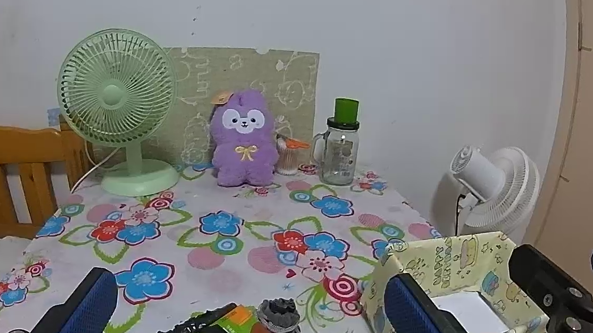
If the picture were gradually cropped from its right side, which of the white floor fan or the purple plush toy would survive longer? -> The purple plush toy.
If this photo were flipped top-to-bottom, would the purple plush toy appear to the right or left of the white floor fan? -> Left.
